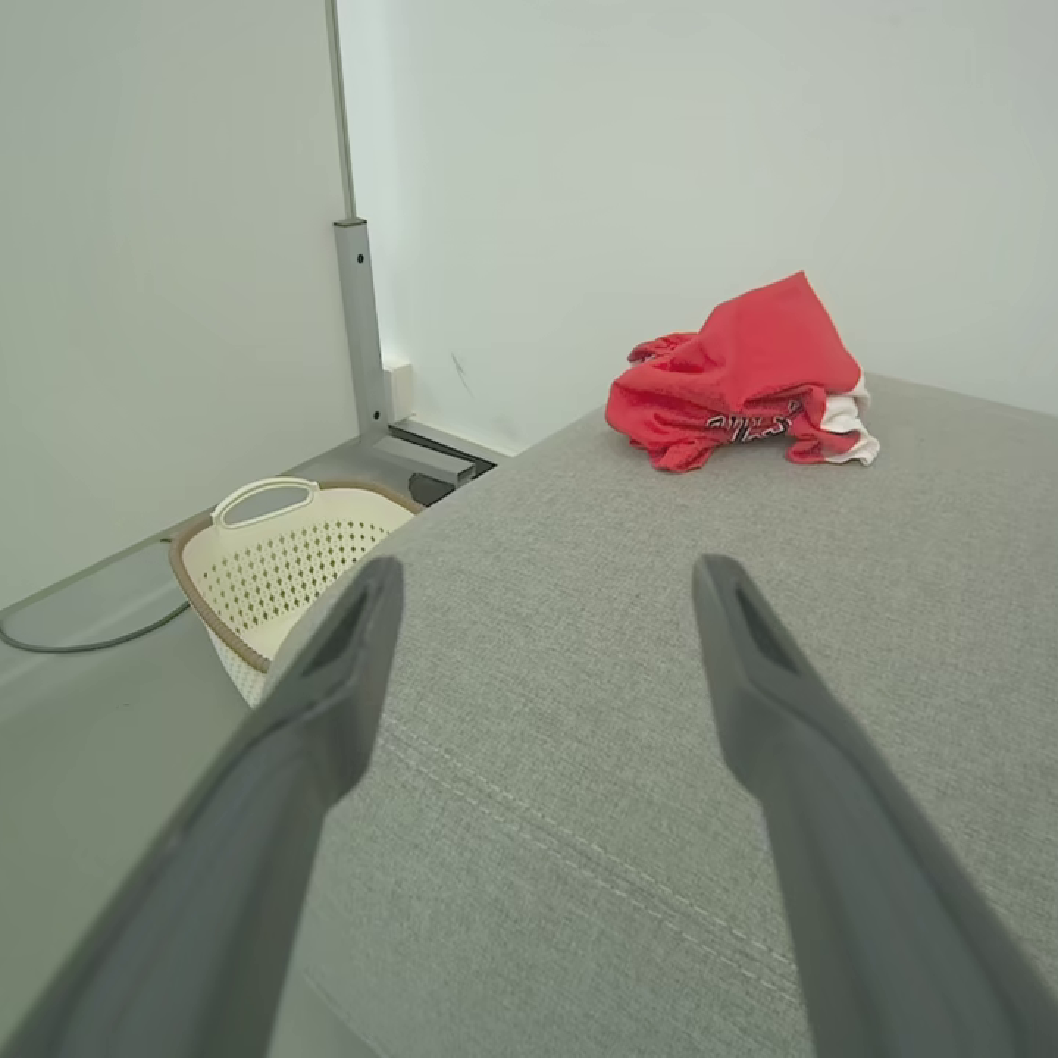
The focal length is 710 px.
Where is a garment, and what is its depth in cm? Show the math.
Position in the image: (742, 375)
Endpoints: (633, 445), (855, 359)
Apparent span = √((855 - 633)² + (445 - 359)²) = 238 px
Real span ≈ 13.9 cm
Depth = focal length × real span / apparent span = 710 × 13.9 / 238 = 41.5 cm
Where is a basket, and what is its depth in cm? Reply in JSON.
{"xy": [290, 566], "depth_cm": 80.9}
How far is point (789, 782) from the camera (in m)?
0.078
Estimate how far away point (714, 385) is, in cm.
39.3
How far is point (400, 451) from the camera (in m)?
1.034
